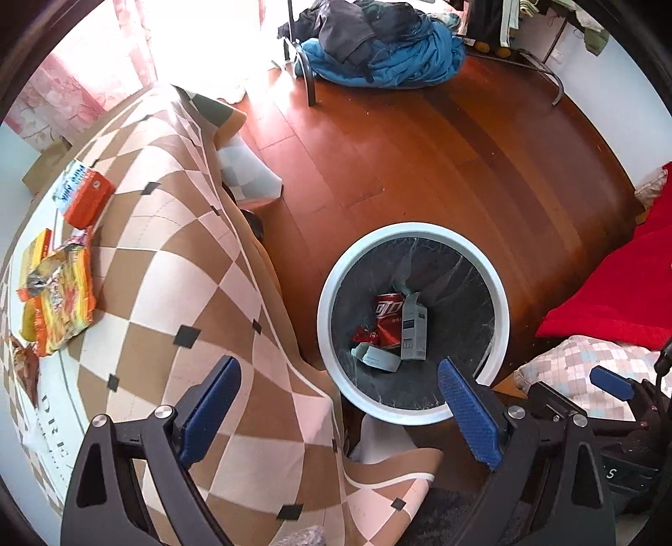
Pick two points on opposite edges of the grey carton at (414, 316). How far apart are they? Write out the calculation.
Real span ≈ 13.2 cm
Edge pixels: (413, 360), (415, 292)
Span in pixels = √((415 - 413)² + (360 - 292)²) = 68 px
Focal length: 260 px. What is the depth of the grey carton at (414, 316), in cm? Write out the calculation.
Depth = focal length · real span / span in pixels = 260 · 13.2 / 68 = 50.5 cm
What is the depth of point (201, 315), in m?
0.136
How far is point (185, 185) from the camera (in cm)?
17.7
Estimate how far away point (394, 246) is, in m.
0.343
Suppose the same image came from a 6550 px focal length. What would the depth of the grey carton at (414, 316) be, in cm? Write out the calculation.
Depth = focal length · real span / span in pixels = 6550 · 13.2 / 68 = 1271.5 cm
